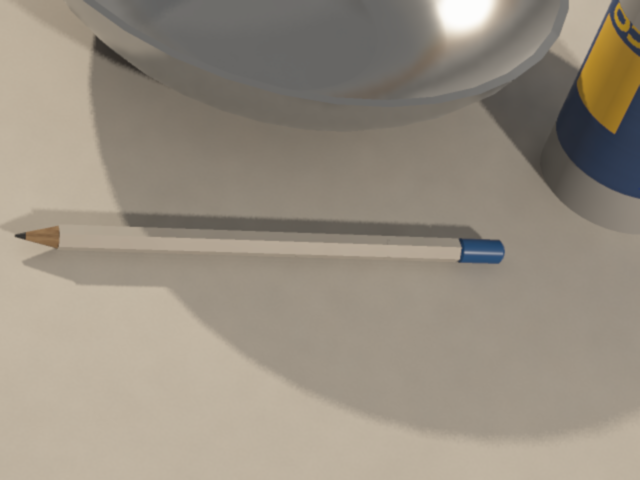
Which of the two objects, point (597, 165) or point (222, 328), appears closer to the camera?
point (222, 328)

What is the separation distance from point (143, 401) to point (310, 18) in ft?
0.586

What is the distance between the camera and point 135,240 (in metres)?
0.461

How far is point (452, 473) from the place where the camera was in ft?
1.441

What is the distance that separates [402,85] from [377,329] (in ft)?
0.345

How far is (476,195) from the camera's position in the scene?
522 millimetres

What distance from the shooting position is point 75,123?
0.498 meters

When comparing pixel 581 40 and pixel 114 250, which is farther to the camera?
pixel 581 40

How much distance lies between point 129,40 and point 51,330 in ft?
0.283

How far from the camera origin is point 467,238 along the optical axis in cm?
49.7

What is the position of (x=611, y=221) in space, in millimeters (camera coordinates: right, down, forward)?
(91, -6, 525)

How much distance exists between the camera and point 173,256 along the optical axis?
0.469 m

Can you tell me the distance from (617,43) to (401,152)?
77 millimetres

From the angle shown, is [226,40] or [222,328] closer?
[222,328]

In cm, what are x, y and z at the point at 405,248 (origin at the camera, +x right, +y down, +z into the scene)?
(2.5, 0.2, 48.7)

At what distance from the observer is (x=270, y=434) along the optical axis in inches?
17.03

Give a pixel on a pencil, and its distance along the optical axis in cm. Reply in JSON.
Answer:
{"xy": [266, 244], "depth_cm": 47.4}

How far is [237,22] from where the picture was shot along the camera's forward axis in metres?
0.547
